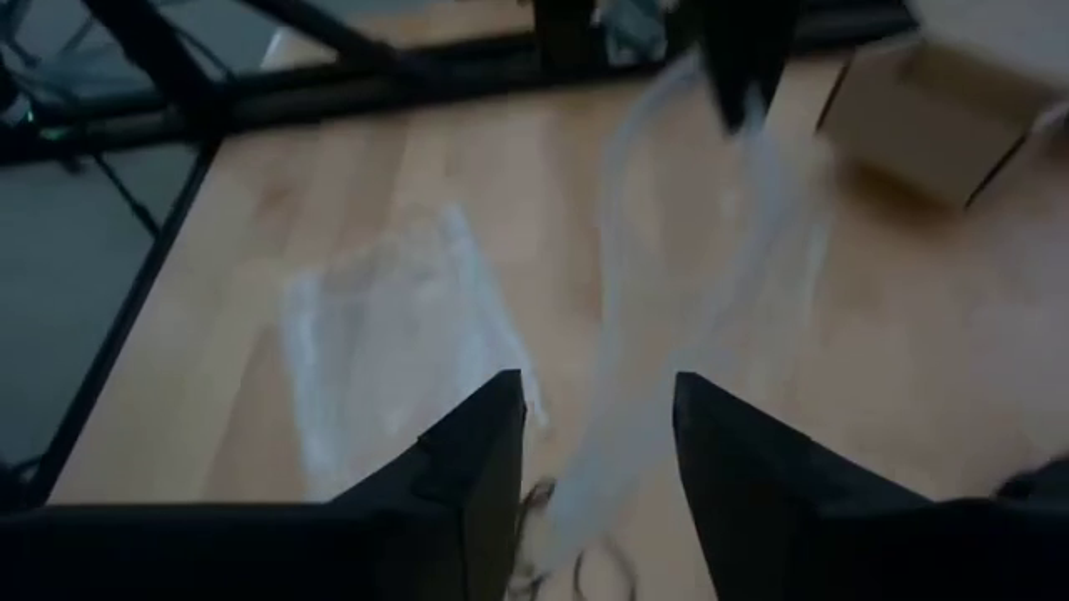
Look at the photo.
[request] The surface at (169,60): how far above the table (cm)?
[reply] 7.9 centimeters
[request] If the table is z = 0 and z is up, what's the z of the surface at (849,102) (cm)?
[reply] 5.9 centimeters
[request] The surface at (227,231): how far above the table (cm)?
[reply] 0.0 centimeters
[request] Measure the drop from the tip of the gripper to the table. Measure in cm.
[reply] 20.7 centimeters
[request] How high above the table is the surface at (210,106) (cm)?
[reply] 2.8 centimeters
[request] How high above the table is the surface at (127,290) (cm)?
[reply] 0.0 centimeters
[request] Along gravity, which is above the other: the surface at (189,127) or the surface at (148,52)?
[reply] the surface at (148,52)
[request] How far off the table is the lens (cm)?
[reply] 31.0 centimeters
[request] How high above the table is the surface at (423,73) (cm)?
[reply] 2.8 centimeters
